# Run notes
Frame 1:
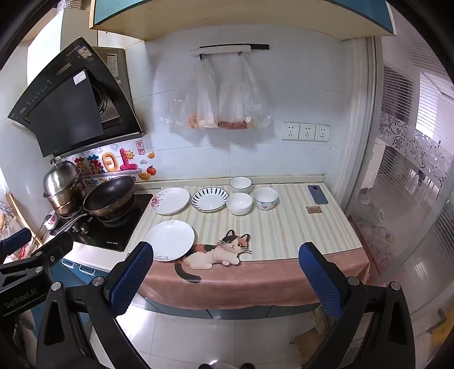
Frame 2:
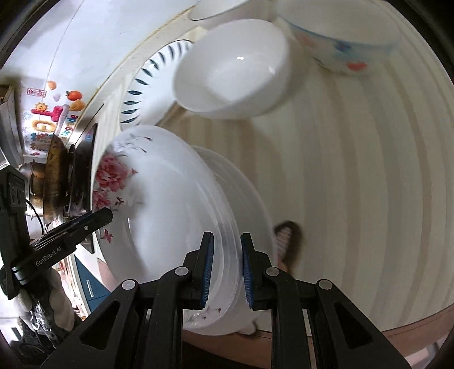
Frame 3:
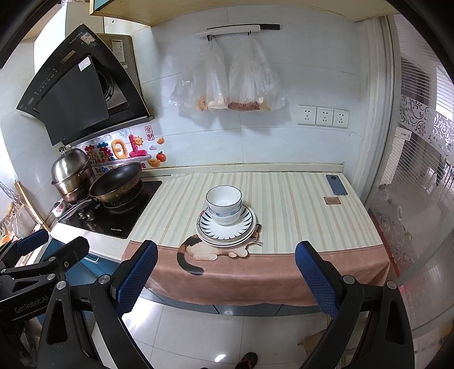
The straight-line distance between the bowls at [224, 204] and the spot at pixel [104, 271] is 75 cm.
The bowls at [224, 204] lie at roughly 56 cm from the camera.
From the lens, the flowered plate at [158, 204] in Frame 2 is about 15 cm away.
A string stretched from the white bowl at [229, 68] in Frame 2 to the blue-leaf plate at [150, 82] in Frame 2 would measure 17 cm.
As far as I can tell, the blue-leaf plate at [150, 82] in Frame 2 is 25 cm from the camera.
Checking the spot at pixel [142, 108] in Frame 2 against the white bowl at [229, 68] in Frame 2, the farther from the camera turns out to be the spot at pixel [142, 108] in Frame 2.
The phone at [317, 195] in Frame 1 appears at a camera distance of 81 cm.
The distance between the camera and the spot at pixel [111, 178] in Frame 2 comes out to 14 cm.
